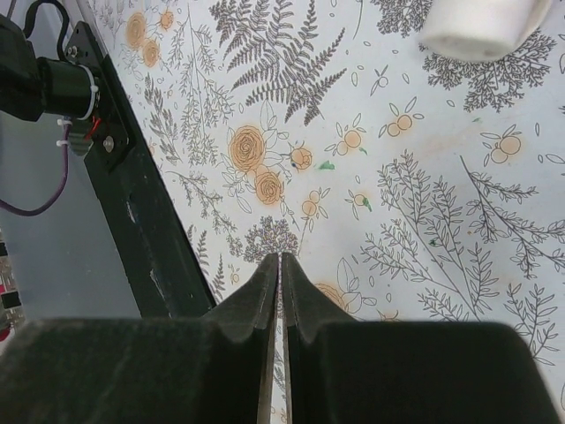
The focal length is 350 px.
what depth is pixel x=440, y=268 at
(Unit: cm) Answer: 21.6 centimeters
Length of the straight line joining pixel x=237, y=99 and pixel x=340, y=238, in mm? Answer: 152 millimeters
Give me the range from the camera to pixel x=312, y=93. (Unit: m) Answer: 0.260 meters
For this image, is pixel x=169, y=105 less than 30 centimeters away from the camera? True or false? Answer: false
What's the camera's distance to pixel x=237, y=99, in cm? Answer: 30.3 centimeters
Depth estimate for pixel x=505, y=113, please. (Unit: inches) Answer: 7.5 inches
